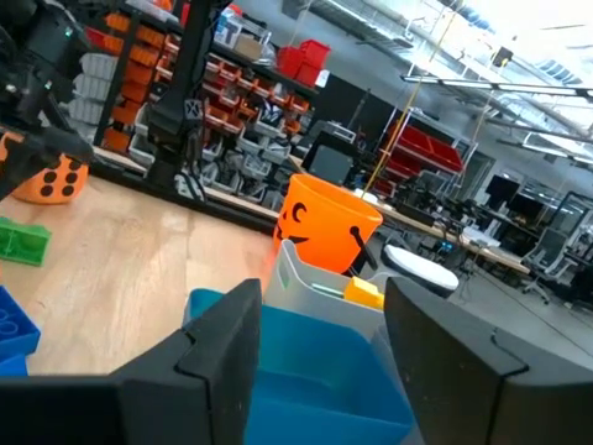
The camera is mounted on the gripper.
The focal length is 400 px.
How deep is the blue bin at (x=294, y=359) relative to the fingertips, in the gripper's pointing direction? Give it in cm. Format: JSON
Answer:
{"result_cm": 22.6}
Robot, how far up or down in your own frame do you need to shift to line up with the blue bin at (x=294, y=359)? Give it in cm. Format: JSON Use signs: + is up.
Answer:
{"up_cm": -20.6}
